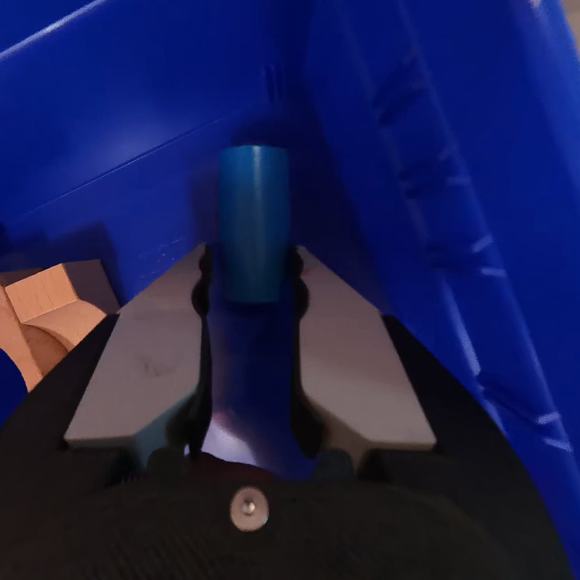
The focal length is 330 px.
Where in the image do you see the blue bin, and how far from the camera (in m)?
[73, 98], 0.095 m

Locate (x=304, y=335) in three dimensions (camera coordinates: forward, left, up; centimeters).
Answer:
(8.8, -0.3, -1.2)

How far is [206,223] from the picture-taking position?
0.506ft

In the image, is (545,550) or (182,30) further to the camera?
(182,30)

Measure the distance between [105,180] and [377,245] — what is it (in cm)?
13.1

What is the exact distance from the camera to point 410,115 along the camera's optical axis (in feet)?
0.29

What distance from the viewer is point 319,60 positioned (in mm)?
120

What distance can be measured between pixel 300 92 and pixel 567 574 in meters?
0.17

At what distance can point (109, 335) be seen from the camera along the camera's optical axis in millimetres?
81

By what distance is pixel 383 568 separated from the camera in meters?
0.05

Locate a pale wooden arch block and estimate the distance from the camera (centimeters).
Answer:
(28, 316), 12.8 centimeters

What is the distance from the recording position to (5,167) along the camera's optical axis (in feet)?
0.37

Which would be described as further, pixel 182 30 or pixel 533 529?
pixel 182 30

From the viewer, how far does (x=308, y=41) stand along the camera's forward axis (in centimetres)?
11.9

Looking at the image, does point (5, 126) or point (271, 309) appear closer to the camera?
point (5, 126)

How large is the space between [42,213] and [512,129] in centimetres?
18.5

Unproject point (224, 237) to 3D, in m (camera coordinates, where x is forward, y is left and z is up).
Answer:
(0.132, 0.028, 0.022)

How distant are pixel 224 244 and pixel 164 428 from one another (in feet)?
0.27

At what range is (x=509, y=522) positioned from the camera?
0.06 metres

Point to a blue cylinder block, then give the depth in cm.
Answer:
(253, 220), 12.7 cm
